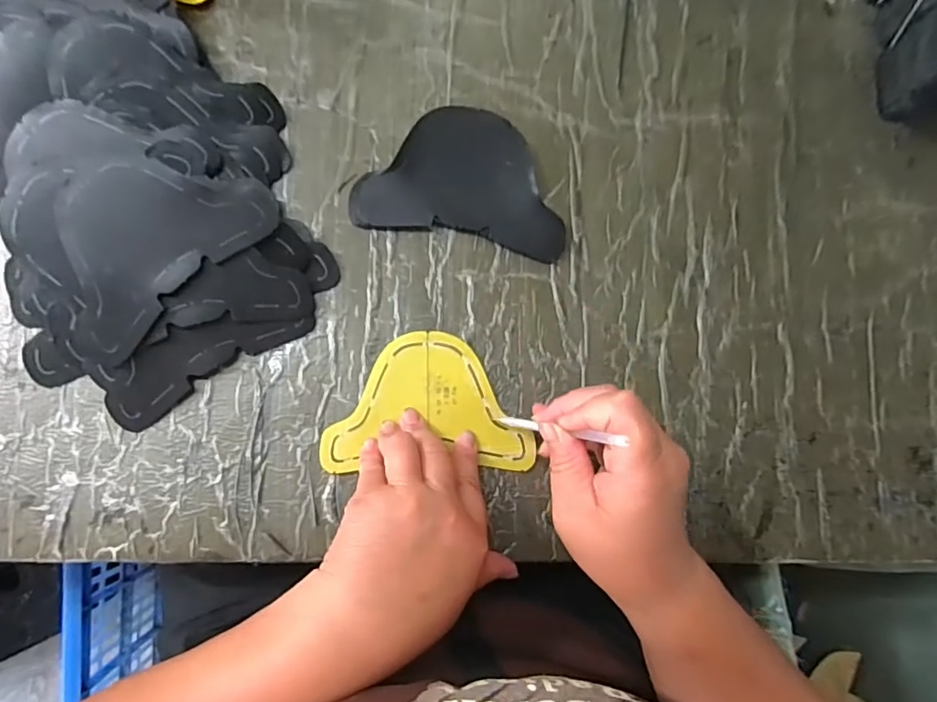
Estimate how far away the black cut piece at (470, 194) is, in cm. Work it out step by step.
Edge pixels: (351, 188), (566, 230)
Actual size ≈ 14.5 cm
Size in the image = √((566 − 351)² + (230 − 188)²) = 219 px
Focal length ≈ 550 px
Depth = focal length × actual size / size in the image = 550 × 14.5 / 219 = 36.4 cm
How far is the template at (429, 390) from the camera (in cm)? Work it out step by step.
Edge pixels: (318, 445), (537, 443)
Actual size ≈ 14.2 cm
Size in the image = √((537 − 318)² + (445 − 443)²) = 219 px
Depth = focal length × actual size / size in the image = 550 × 14.2 / 219 = 35.7 cm
